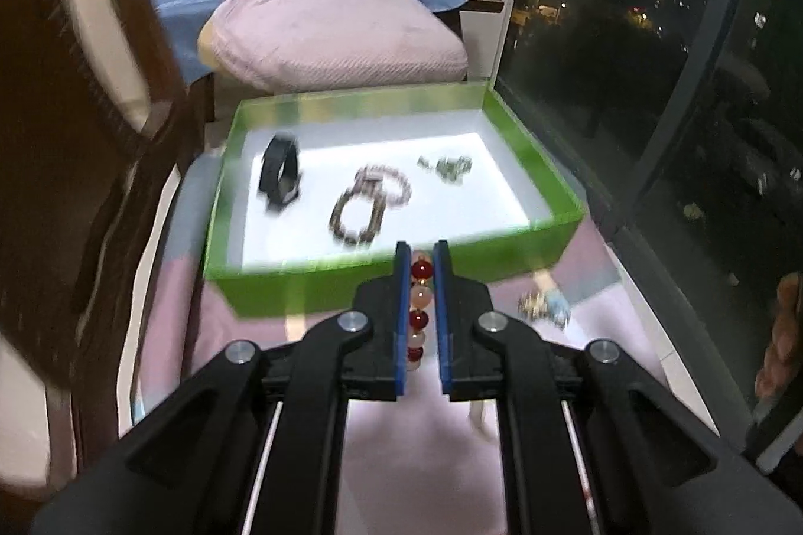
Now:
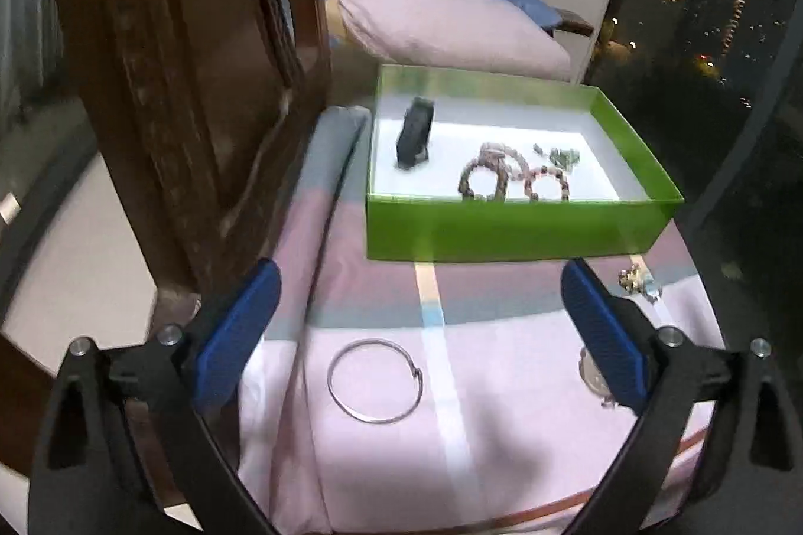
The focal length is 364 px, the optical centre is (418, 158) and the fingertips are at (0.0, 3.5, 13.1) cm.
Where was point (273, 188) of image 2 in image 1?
[128, 271]
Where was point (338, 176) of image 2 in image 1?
[203, 235]
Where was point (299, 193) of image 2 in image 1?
[166, 257]
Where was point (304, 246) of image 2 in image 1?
[171, 324]
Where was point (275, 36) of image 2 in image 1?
[104, 118]
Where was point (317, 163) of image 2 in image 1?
[184, 220]
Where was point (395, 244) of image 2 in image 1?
[262, 304]
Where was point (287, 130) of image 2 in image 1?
[135, 206]
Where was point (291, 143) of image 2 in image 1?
[144, 217]
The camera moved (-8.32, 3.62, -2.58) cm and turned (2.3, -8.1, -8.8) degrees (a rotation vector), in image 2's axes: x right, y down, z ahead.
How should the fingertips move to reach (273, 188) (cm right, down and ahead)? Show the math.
Same point in image 1: (128, 271)
Lens distortion: too large to triangulate
Depth ≈ 22.8 cm
Right of the camera ≈ -9.7 cm
Down from the camera ≈ 2.0 cm
Offset = (right, down, depth) - fingertips = (-9.7, 2.0, 22.8) - (0.0, 3.5, 13.1) = (-9.7, -1.5, 9.7) cm
If I closed now, would that point be between the fingertips? no
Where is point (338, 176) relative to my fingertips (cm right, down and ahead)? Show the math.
Same point in image 1: (203, 235)
Lens distortion: too large to triangulate
Depth ≈ 31.4 cm
Right of the camera ≈ -7.1 cm
Down from the camera ≈ 1.6 cm
Offset = (right, down, depth) - fingertips = (-7.1, 1.6, 31.4) - (0.0, 3.5, 13.1) = (-7.1, -1.9, 18.3) cm
If I closed now, would that point be between the fingertips? no
